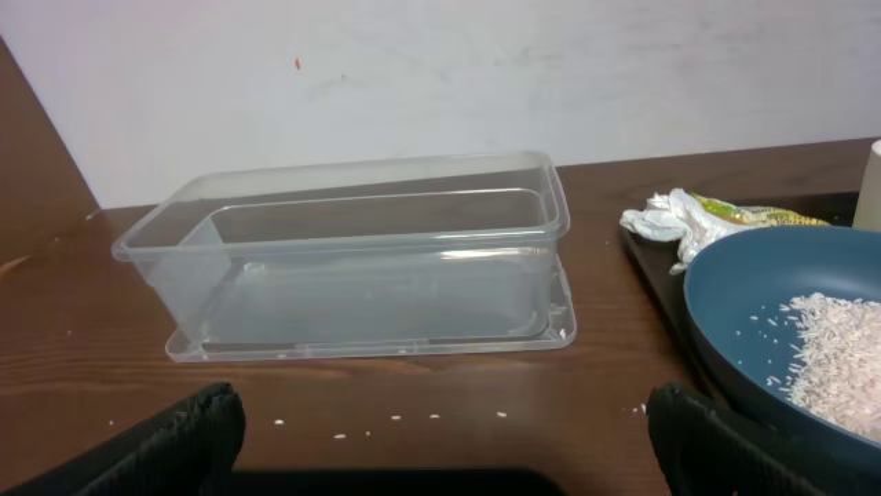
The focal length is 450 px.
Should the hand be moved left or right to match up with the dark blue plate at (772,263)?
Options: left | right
right
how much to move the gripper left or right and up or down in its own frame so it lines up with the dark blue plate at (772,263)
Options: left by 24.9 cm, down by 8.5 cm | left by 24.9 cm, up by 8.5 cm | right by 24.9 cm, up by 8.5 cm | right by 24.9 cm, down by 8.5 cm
right by 24.9 cm, down by 8.5 cm
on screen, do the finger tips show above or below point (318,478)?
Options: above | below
above
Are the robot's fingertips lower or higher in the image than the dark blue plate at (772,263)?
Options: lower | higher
lower
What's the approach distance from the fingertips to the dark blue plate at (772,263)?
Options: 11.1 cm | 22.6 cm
22.6 cm
